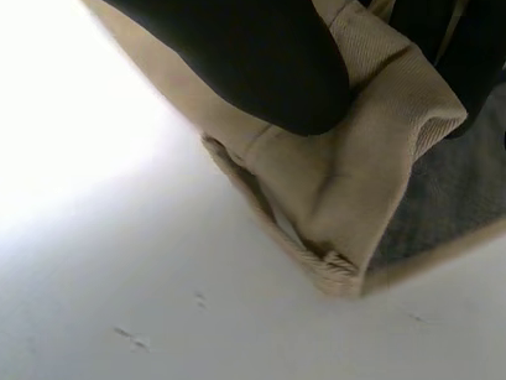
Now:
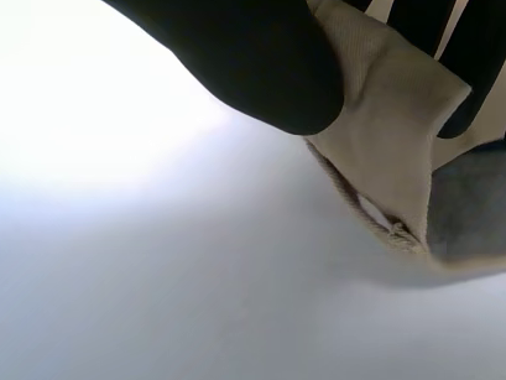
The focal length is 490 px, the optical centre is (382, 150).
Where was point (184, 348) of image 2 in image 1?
out of view
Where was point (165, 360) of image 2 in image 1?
out of view
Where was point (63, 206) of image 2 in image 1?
out of view
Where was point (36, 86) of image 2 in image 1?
out of view
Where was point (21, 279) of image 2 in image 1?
out of view
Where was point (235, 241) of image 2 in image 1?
out of view
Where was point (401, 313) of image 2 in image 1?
[246, 376]
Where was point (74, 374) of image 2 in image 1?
out of view
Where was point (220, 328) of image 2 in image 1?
out of view
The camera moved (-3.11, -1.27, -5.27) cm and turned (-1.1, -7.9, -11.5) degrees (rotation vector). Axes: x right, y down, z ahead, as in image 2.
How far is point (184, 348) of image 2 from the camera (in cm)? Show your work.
In image 1: out of view, so can't triangulate
Estimated depth ≈ 15.2 cm
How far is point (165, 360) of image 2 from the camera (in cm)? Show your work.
In image 1: out of view, so can't triangulate
Estimated depth ≈ 15.1 cm
